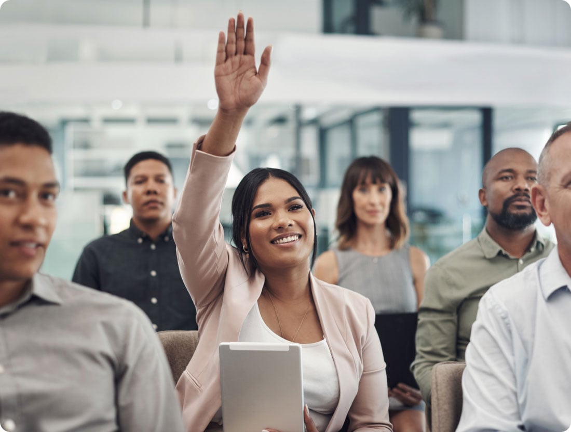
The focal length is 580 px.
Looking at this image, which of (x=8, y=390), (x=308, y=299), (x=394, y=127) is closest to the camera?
(x=8, y=390)

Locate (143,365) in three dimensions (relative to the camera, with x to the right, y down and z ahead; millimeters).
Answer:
(-277, 290, 1119)

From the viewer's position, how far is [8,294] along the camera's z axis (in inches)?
42.6

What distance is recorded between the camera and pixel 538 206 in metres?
1.53

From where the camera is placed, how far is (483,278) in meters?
2.22

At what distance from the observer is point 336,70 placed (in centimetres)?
583

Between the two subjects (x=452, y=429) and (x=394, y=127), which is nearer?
(x=452, y=429)

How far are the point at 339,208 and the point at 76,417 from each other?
7.71ft

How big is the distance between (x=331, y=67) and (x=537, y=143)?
83.0 inches

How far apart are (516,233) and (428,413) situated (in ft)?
2.52

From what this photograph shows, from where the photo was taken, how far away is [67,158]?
5.76 metres

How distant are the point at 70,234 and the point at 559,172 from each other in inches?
196

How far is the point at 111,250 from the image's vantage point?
9.17 feet

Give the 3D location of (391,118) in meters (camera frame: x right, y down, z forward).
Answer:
(1.18, -1.08, 6.39)

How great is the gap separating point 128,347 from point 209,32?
507 cm

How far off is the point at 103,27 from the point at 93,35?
0.41 feet

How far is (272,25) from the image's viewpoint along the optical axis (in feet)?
19.9

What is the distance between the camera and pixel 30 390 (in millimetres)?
1038

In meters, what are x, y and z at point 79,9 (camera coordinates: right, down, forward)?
(-2.03, -2.04, 5.68)

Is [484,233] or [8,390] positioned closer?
[8,390]

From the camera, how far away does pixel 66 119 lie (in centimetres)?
569

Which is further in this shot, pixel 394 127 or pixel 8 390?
pixel 394 127

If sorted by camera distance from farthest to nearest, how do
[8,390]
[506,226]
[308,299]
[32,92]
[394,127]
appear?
[394,127] → [32,92] → [506,226] → [308,299] → [8,390]
